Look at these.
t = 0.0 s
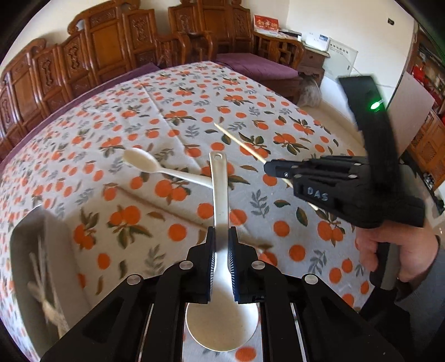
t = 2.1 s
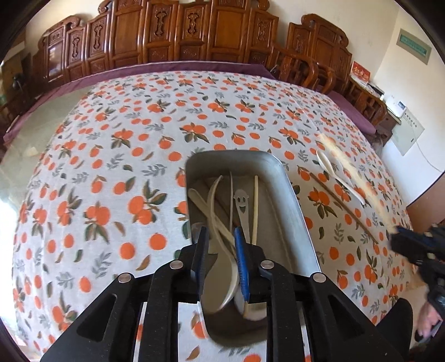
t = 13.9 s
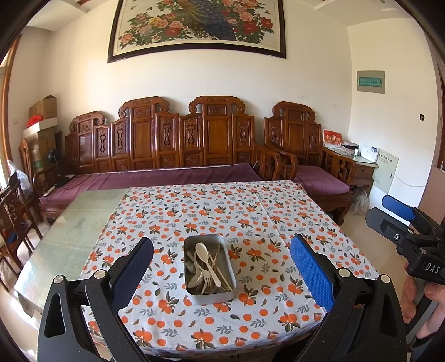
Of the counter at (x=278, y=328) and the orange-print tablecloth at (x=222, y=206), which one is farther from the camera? The orange-print tablecloth.
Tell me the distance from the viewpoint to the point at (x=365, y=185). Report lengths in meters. 1.382 m.
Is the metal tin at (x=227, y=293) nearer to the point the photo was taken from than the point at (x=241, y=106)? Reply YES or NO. YES.
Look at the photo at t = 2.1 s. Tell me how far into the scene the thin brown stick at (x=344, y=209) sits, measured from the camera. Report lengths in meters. 0.253 m.
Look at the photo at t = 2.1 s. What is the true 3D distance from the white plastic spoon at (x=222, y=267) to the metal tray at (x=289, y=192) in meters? 0.114 m.
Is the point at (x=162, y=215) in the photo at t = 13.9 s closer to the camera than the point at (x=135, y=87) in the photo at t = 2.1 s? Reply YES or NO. NO.
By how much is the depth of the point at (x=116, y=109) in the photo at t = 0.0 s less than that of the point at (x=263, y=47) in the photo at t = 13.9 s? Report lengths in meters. 0.885 m.
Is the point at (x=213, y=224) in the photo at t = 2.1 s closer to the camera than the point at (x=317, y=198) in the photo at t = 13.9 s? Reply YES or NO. YES.
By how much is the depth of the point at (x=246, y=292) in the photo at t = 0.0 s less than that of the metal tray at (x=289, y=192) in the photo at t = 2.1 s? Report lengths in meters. 0.130 m.
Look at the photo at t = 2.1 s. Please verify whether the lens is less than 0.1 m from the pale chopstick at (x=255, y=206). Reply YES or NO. NO.
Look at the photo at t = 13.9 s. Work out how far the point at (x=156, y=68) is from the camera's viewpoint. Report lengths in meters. 1.224 m.
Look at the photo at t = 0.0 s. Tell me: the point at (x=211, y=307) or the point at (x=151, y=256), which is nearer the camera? The point at (x=211, y=307).
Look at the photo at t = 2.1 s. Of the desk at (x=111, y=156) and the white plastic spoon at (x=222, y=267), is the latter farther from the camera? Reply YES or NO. NO.
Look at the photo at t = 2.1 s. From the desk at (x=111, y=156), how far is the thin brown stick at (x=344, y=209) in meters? 0.420 m.
